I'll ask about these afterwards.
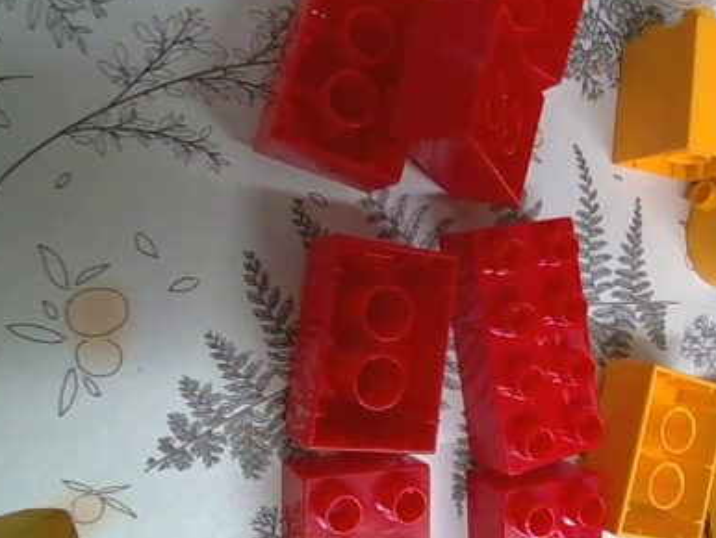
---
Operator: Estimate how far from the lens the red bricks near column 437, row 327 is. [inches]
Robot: 6.8 inches
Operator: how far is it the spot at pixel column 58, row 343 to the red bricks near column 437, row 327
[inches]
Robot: 3.3 inches
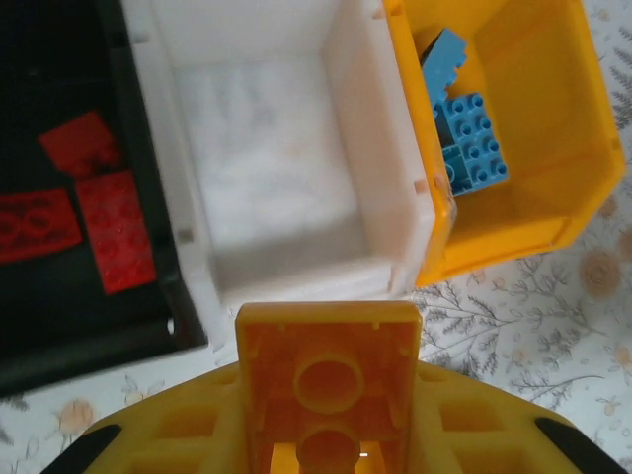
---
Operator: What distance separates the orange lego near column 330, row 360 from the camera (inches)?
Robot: 2.6 inches
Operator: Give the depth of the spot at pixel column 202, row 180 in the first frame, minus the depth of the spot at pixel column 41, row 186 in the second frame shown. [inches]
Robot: -1.8 inches
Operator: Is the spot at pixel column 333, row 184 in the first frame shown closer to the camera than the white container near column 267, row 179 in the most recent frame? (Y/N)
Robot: Y
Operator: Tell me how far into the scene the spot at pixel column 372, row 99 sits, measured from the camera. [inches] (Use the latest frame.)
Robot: 7.9 inches
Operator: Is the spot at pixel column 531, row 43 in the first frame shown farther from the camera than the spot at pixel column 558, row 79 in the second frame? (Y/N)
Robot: N
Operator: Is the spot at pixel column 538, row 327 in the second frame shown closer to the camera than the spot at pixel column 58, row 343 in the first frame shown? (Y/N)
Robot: N
